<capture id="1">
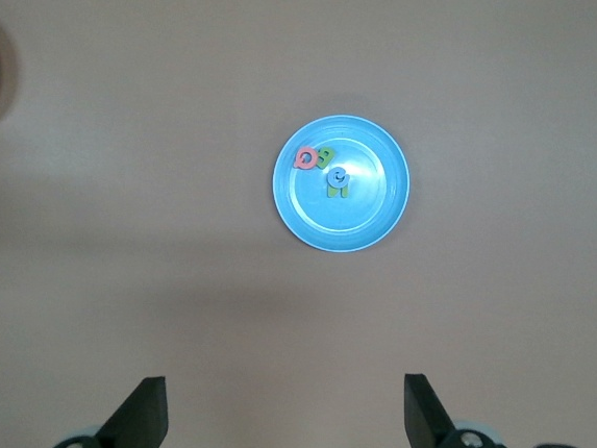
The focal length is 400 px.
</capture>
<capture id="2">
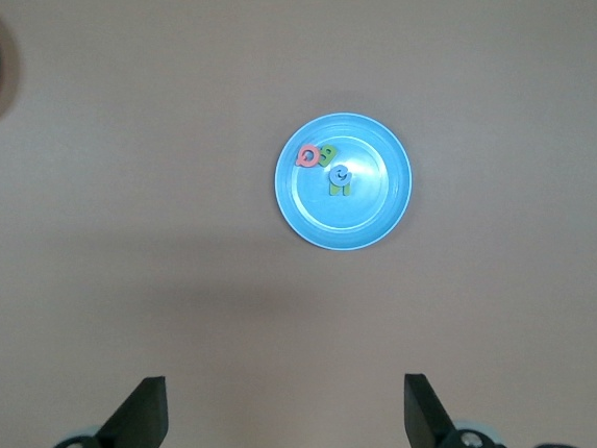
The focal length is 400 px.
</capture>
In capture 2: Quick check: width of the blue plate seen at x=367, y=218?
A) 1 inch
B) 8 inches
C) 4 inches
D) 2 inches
B
